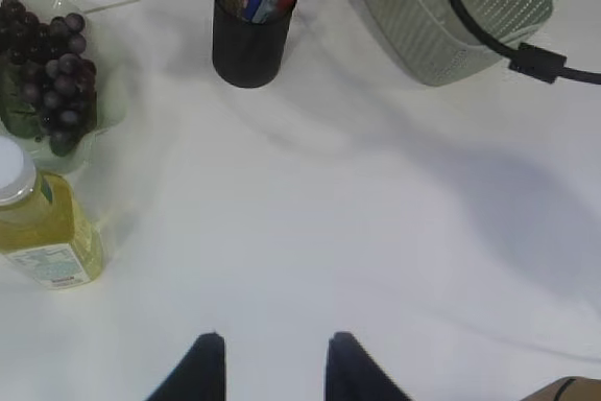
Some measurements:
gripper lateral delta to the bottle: Left by 16.5 centimetres.
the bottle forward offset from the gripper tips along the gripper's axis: 23.4 centimetres.
